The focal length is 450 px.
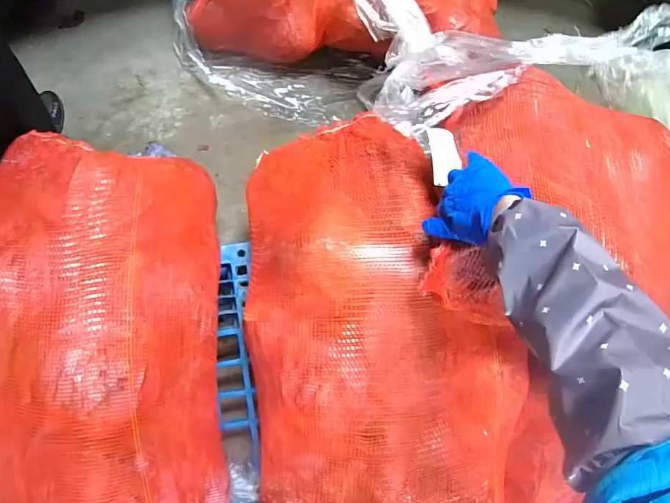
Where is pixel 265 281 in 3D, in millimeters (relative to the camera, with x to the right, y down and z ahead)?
(-97, 43, 627)

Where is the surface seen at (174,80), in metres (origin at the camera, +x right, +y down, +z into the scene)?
(-0.326, -0.380, 0.885)

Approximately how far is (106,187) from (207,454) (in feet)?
1.261

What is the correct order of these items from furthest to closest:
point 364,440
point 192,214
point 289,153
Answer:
point 289,153, point 192,214, point 364,440

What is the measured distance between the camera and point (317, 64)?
95.4 cm

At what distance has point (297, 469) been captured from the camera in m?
0.577

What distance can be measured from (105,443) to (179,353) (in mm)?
153

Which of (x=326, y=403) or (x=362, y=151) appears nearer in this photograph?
(x=326, y=403)

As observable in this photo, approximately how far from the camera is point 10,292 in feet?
1.383

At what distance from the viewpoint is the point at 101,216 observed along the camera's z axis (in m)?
0.487

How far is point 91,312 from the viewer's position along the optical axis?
44.3cm

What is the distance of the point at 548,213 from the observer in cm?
32.8

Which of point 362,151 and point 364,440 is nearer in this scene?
point 364,440

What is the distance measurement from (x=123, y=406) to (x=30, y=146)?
1.360 feet

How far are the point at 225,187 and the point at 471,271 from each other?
1.937 ft

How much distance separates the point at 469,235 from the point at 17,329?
509 millimetres

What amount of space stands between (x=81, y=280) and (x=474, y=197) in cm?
43.3

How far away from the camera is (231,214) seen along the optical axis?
90.1 cm

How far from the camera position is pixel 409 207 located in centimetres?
59.7

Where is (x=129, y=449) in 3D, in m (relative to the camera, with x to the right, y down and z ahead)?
(-0.231, 0.228, 0.443)

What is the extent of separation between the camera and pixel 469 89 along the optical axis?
21.63 inches

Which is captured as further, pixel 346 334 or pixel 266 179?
pixel 266 179

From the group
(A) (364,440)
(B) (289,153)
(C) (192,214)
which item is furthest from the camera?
(B) (289,153)
